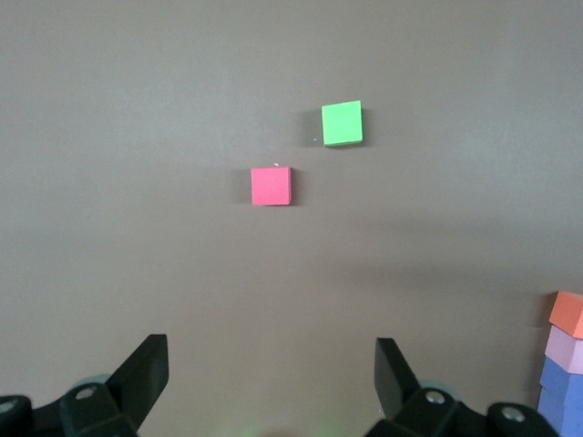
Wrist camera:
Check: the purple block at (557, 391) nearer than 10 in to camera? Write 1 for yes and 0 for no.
0
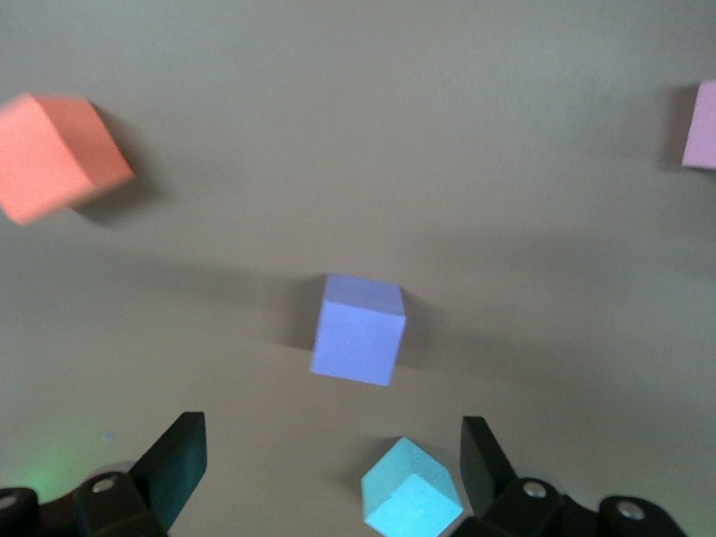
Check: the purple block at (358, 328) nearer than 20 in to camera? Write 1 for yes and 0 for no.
1
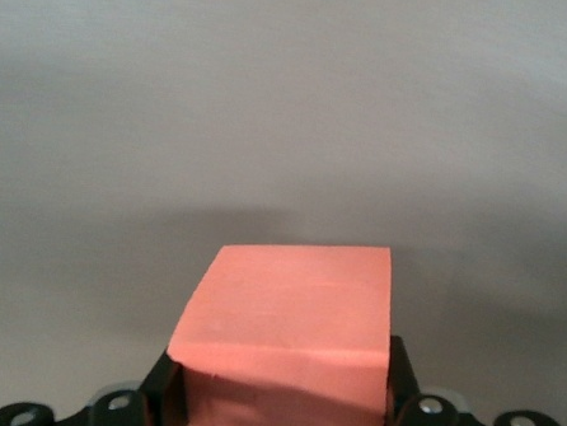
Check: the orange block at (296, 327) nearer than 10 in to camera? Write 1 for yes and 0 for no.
1
